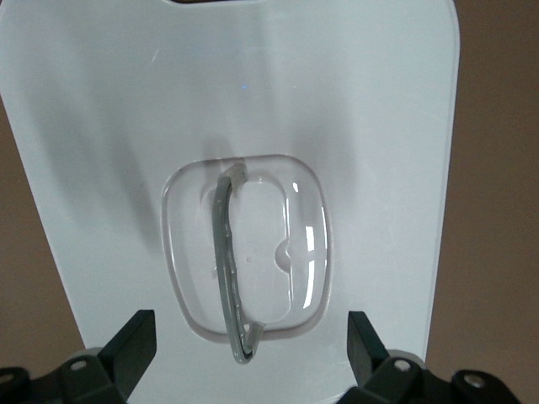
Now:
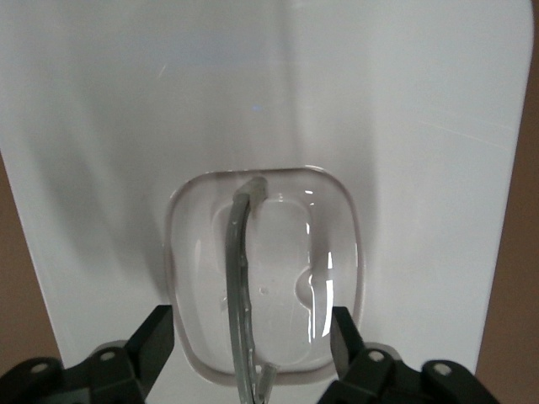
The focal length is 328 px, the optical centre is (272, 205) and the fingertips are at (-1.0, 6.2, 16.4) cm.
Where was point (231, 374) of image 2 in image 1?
[223, 333]
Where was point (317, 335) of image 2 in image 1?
[295, 297]
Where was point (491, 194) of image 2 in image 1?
[433, 170]
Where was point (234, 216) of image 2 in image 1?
[218, 196]
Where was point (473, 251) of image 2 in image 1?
[422, 218]
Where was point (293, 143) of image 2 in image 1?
[269, 131]
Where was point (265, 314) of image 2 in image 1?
[250, 279]
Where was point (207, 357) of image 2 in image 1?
[203, 320]
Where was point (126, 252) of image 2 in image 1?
[127, 223]
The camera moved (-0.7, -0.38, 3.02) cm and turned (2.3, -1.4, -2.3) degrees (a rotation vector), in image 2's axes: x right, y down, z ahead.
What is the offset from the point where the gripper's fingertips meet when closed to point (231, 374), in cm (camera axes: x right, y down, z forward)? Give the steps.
In image 1: (223, 333)
Lens distortion: small
With the camera's turn undone = (223, 333) rotated by (-2.3, 1.4, 2.3) degrees = (225, 346)
Shift in y = 346 - 374 = -28 px
Pixels from centre = 346 - 205 = 141 px
Depth = (focal length × move down - pixels from centre × move ahead) / shift = (328 × (-0.38) - 141 × 3.02) / (-28) = (-124.64 - 425.82) / (-28) = -550.46 / (-28) = 19.7 cm
Right of the camera = (x - centre x) × depth / focal length = (231 - 272) × 19.7 / 328 = -2.5 cm
Down from the camera = (y - centre y) × depth / focal length = (374 - 205) × 19.7 / 328 = 10.2 cm
Offset = (right, down, depth) - fingertips = (-2.5, 10.2, 19.7) - (-1.0, 6.2, 16.4) = (-1.5, 4.0, 3.3) cm
Between the fingers? no
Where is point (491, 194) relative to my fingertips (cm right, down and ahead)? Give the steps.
In image 1: (433, 170)
Lens distortion: small
With the camera's turn undone = (433, 170) rotated by (-2.3, 1.4, 2.3) degrees = (444, 190)
Shift in x = 444 - 491 = -47 px
Pixels from centre = 444 - 272 = 172 px
Depth = (focal length × move right - pixels from centre × move ahead) / shift = (328 × (-0.7) - 172 × 3.02) / (-47) = (-229.6 - 519.44) / (-47) = -749.04 / (-47) = 15.9 cm
Right of the camera ≈ 10.8 cm
Down from the camera ≈ -0.6 cm
Offset = (right, down, depth) - fingertips = (10.8, -0.6, 15.9) - (-1.0, 6.2, 16.4) = (11.8, -6.8, -0.5) cm
Between the fingers? no
